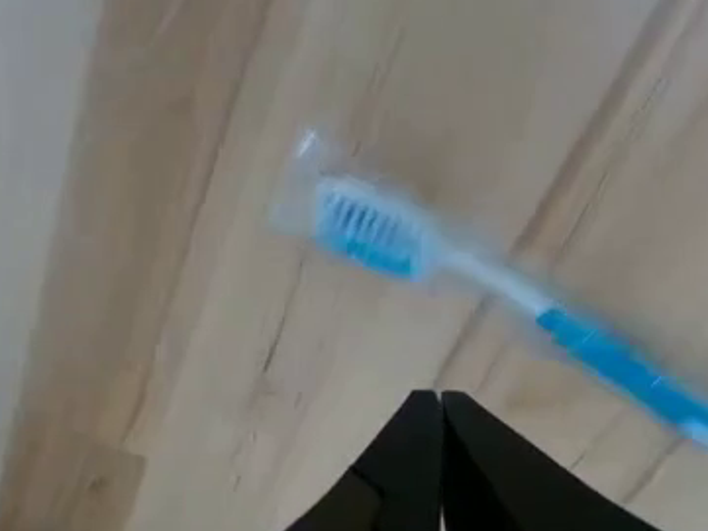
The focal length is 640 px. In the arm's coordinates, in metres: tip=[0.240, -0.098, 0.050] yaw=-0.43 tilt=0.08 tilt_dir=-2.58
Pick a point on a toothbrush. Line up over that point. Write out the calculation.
Toothbrush: pixel (371, 228)
Where the gripper would land: (430, 279)
Offset right in the image ≈ -0.015 m
Offset up in the image ≈ 0.016 m
Image right, in the arm's axes = (cos(yaw), sin(yaw)) = (cos(-0.43), sin(-0.43)) = (0.909, -0.417)
Image up, in the arm's axes = (-sin(yaw), cos(yaw)) = (0.417, 0.909)
Move = offset right × image right + offset up × image up = -0.015 × (0.909, -0.417) + 0.016 × (0.417, 0.909) = (-0.007, 0.021) m
New position = tip + move = (0.240, -0.098) + (-0.007, 0.021) = (0.233, -0.077) m
Length of the move = √((-0.007)² + 0.021²) = 0.022 m
Lined up before the move (within 0.02 m)? 0.022 ≥ 0.02, so no
